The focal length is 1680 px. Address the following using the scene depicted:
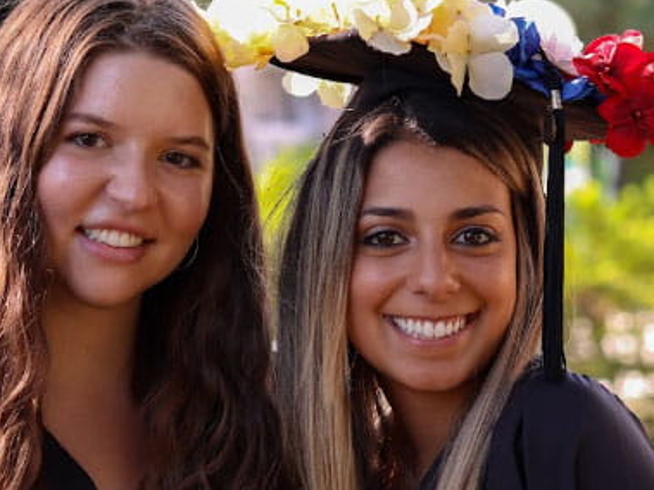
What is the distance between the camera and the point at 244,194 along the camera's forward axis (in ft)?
10.3

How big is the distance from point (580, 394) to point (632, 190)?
8238mm

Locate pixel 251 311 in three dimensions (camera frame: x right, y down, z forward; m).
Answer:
(-0.14, 0.12, 3.15)

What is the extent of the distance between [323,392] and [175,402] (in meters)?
0.28

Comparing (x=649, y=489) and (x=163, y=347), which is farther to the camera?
(x=163, y=347)

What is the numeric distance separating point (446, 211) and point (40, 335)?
732 mm

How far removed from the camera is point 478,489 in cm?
284

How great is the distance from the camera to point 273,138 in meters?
31.1

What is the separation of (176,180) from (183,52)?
217mm

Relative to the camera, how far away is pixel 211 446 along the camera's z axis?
2990mm

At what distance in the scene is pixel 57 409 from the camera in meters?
2.95

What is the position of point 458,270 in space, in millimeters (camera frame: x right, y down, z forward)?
(227, 44, 2931)

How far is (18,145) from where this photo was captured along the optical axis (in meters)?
2.75

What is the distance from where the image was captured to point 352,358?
10.5 ft

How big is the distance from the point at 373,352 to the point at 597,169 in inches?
796

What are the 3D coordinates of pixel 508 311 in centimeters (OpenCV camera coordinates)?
(32, 12, 297)

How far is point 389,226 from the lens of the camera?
2985mm

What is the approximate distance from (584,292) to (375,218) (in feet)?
25.3

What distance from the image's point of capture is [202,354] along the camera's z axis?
309 centimetres
